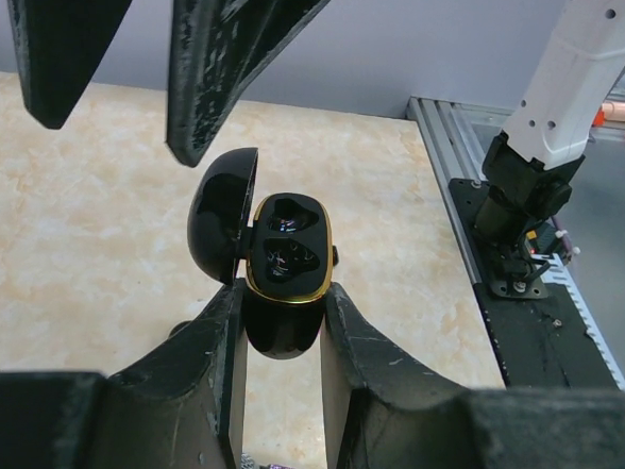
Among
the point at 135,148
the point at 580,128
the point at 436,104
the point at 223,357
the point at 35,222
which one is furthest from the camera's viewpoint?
the point at 436,104

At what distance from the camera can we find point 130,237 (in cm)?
49.2

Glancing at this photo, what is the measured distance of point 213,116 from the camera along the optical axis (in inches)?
4.72

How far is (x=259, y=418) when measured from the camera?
1.279 feet

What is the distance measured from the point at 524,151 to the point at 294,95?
424 millimetres

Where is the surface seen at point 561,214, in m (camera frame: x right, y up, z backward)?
(0.342, 0.028, -0.652)

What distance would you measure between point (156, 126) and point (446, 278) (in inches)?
17.05

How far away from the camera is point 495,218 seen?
555 mm

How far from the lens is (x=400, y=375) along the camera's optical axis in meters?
0.077

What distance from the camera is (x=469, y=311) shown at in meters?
0.513

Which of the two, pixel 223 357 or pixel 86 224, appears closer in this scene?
pixel 223 357

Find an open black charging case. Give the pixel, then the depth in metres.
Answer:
(286, 258), 0.124 metres

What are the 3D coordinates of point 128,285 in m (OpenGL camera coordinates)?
(-0.187, -0.052, -0.451)

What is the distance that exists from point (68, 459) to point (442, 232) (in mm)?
588

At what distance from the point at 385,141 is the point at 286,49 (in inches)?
8.54

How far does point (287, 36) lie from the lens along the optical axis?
13.5 cm

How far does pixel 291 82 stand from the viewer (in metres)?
0.768

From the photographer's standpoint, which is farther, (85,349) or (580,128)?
(580,128)
